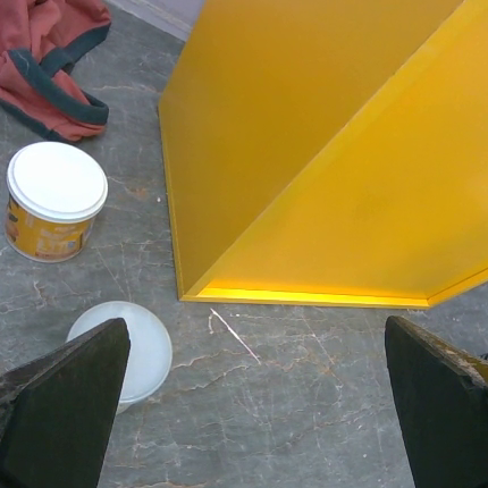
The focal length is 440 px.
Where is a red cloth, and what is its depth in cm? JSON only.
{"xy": [8, 32], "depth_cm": 37.3}
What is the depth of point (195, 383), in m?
0.38
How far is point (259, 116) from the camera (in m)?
0.30
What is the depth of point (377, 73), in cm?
20.9
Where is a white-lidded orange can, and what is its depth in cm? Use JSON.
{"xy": [56, 182], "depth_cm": 31.0}
